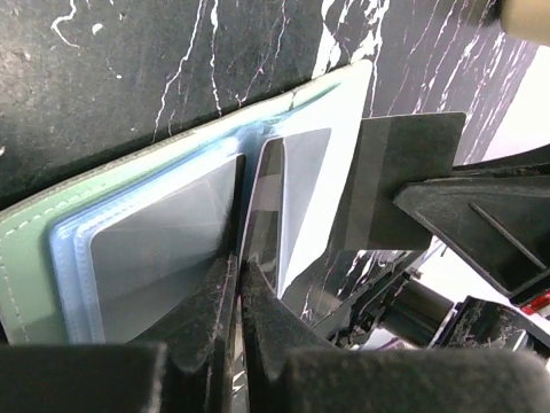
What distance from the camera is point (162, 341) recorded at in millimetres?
81

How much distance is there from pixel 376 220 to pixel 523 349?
271 millimetres

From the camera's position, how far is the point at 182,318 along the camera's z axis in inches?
3.69

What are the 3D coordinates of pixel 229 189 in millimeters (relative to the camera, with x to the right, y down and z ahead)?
(-14, -5, 135)

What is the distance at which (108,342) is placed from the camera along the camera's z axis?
11.9 centimetres

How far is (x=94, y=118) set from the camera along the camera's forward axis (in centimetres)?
9.3

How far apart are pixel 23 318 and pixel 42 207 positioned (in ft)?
0.086

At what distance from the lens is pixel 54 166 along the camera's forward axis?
0.296 feet

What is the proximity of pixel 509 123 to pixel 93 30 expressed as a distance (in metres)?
0.664

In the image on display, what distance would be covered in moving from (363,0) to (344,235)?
12.8 centimetres

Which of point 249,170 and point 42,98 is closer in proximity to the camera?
point 42,98

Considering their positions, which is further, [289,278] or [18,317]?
[289,278]

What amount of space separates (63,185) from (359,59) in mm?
132

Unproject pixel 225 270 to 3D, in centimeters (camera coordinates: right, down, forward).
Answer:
(-1.5, 1.9, 13.2)

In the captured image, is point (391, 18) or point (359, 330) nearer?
point (391, 18)

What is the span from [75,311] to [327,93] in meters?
0.110

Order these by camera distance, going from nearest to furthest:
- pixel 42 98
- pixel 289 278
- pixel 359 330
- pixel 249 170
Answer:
pixel 42 98
pixel 249 170
pixel 289 278
pixel 359 330

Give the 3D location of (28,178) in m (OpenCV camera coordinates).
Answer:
(-0.049, -0.006, 0.086)

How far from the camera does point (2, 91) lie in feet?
0.246

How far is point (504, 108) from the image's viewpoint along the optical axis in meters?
0.581

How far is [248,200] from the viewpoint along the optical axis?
0.464 feet

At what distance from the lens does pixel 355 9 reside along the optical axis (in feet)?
0.533

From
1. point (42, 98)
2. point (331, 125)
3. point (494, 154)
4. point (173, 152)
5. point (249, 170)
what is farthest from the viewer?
point (494, 154)
